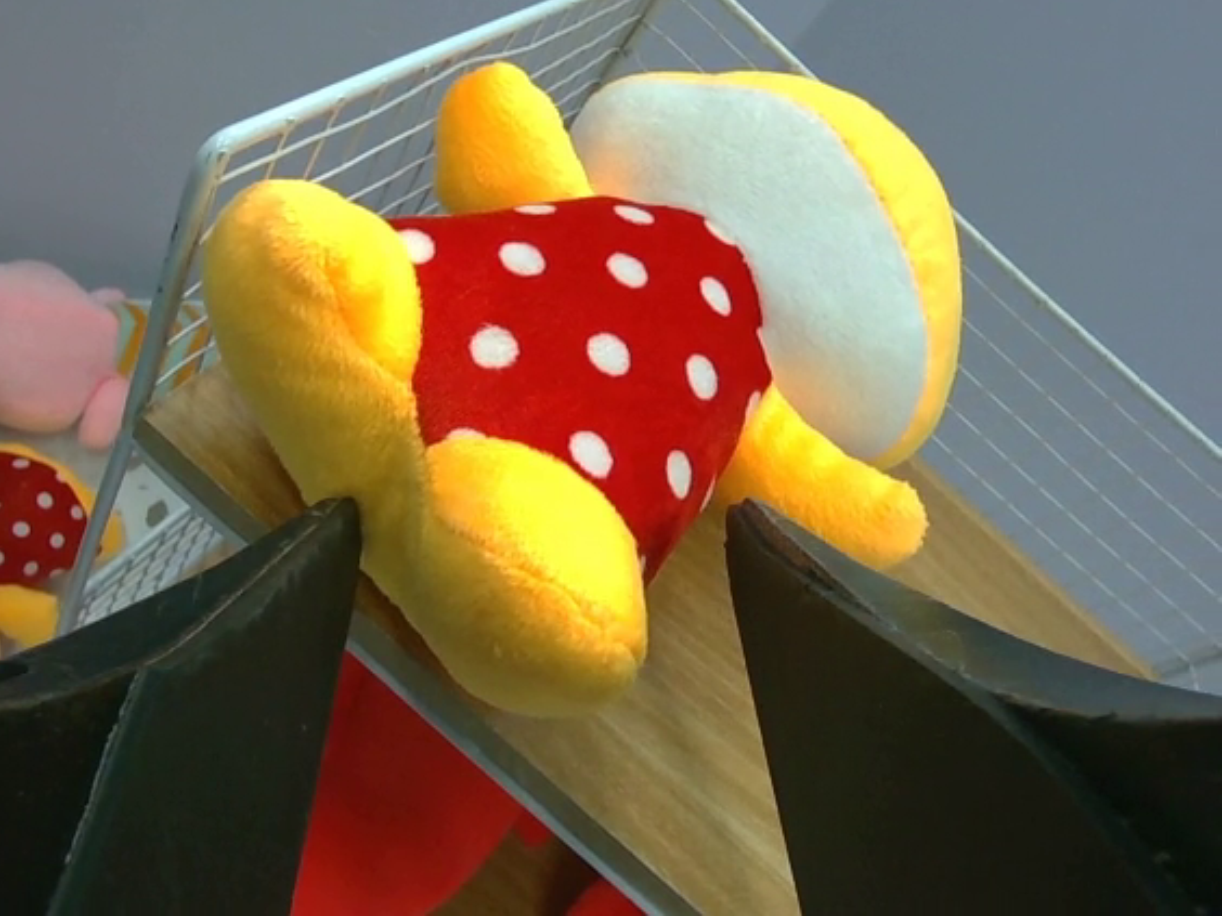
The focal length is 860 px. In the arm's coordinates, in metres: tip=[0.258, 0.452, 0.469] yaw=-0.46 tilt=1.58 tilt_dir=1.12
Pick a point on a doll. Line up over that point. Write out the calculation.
Doll: pixel (594, 341)
Going straight down, the gripper lands at: (538, 511)
Error right in the picture ≈ -0.002 m
Error up in the picture ≈ 0.021 m
Picture right, in the arm's axes = (cos(yaw), sin(yaw)) = (cos(-0.46), sin(-0.46)) = (0.896, -0.444)
Picture up, in the arm's axes = (-sin(yaw), cos(yaw)) = (0.444, 0.896)
Move = error right * picture right + error up * picture up = -0.002 * (0.896, -0.444) + 0.021 * (0.444, 0.896) = (0.008, 0.020) m
Target = tip + move = (0.258, 0.452) + (0.008, 0.020) = (0.266, 0.472) m
Length of the move = sqrt(0.008^2 + 0.020^2) = 0.022 m
Lined up to begin with (within 0.02 m)? 0.022 >= 0.02, so no
